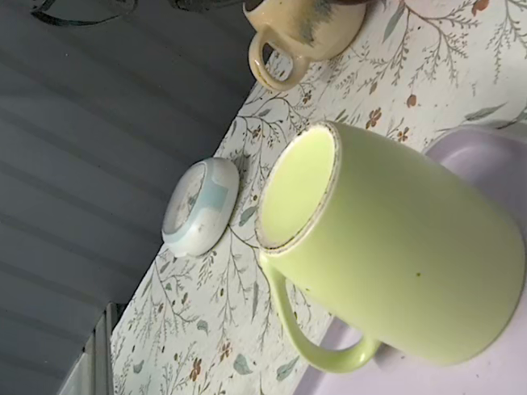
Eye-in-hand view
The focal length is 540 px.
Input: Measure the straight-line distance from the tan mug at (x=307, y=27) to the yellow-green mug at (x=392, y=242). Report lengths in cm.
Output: My estimate is 28.9 cm.
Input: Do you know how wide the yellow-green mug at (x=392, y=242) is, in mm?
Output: Roughly 118 mm.
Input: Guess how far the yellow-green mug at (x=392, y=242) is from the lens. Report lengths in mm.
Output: The camera is 210 mm from the yellow-green mug at (x=392, y=242).
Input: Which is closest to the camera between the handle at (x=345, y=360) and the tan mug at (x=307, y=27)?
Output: The handle is nearer.
